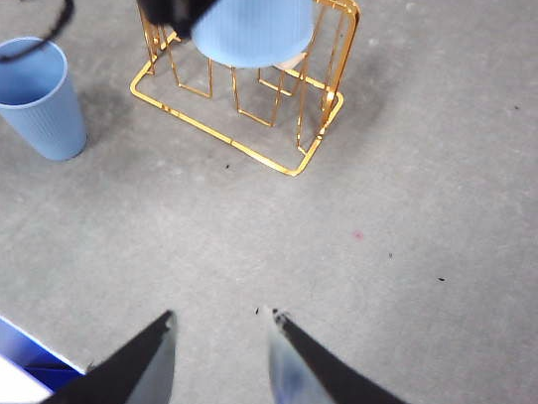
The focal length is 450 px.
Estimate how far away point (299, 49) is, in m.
0.338
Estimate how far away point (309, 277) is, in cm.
44.6
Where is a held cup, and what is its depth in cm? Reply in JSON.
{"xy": [251, 28], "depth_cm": 30.3}
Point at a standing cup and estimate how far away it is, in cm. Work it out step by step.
Location: (32, 91)
Edges: (17, 59), (46, 157)
Span in the image = sqrt((46 - 17)^2 + (157 - 59)^2) = 102 px
Actual span: about 9.9 cm
Distance from the camera = focal length * actual span / span in the image = 450 * 9.9 / 102 = 43.7 cm
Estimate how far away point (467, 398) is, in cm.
40.3
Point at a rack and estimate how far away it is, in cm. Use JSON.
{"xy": [297, 173], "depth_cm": 48.8}
